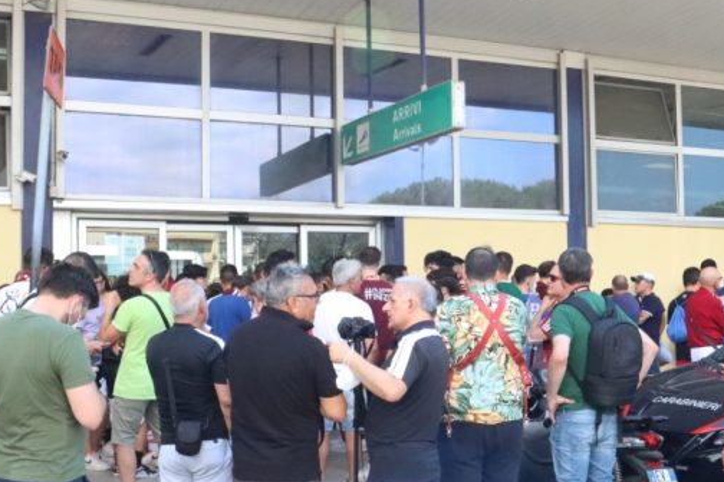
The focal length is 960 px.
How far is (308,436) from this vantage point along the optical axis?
430 centimetres

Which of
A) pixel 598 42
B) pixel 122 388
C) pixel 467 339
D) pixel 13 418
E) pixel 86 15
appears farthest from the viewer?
pixel 598 42

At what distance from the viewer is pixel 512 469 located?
507 cm

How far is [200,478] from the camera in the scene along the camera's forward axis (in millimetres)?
4847

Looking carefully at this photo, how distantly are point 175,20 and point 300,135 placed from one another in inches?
76.8

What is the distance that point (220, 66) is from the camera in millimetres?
11566

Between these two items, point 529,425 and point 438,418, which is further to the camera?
point 529,425

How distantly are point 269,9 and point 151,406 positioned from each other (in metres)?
6.32

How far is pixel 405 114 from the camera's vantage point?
9694 millimetres

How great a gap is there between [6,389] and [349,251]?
818cm

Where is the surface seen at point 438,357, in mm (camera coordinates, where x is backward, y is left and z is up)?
(-4446, -359, -546)

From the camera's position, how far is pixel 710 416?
19.7ft

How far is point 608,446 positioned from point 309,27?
7.81m

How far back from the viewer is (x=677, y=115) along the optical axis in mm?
14091

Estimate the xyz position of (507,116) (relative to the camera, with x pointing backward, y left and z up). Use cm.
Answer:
(-1303, -198, 167)

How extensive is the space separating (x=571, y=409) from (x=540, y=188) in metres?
8.09

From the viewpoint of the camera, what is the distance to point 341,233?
12018 mm

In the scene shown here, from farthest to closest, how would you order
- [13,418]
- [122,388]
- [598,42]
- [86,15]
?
[598,42] → [86,15] → [122,388] → [13,418]

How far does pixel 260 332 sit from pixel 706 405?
332 cm

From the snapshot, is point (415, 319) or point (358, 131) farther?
point (358, 131)

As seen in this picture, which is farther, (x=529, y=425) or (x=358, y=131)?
(x=358, y=131)

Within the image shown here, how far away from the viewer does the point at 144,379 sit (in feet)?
20.5

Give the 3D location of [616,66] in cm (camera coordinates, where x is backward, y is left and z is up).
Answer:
(-1364, -362, 247)
